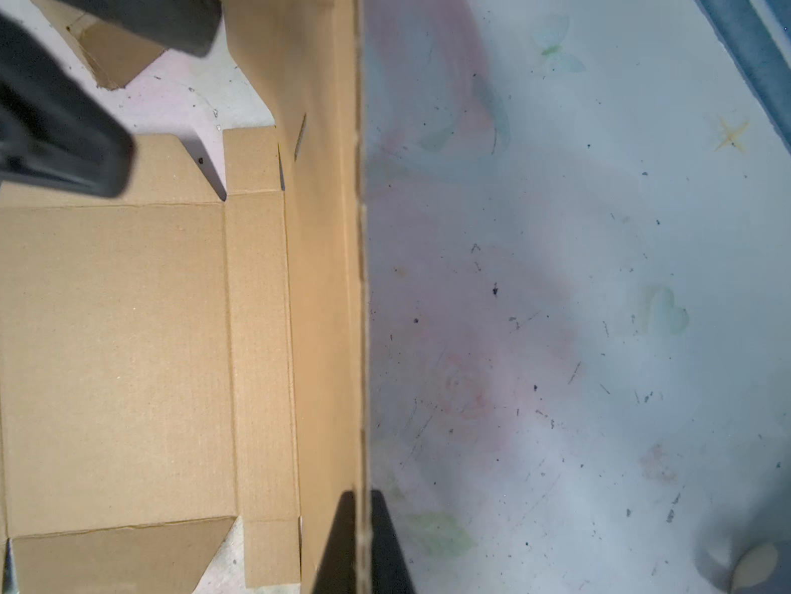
Seen from the wrist camera, the box near x=136, y=337 is offset from the fingertips by 13.7 cm left.
To be level with the box near x=136, y=337, the gripper must still advance 12.5 cm.
